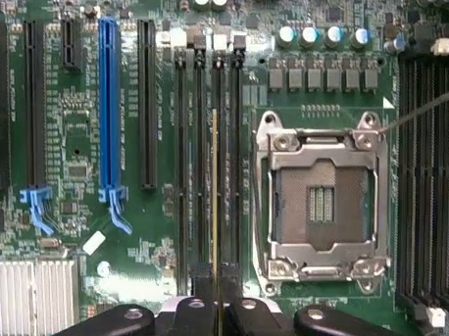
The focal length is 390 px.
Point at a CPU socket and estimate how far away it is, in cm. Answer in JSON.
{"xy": [323, 179], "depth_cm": 21.4}
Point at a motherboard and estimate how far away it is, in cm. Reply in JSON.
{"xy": [185, 103], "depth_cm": 21.3}
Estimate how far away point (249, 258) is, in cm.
21.7
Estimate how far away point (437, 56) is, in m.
0.201
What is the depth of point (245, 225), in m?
0.216
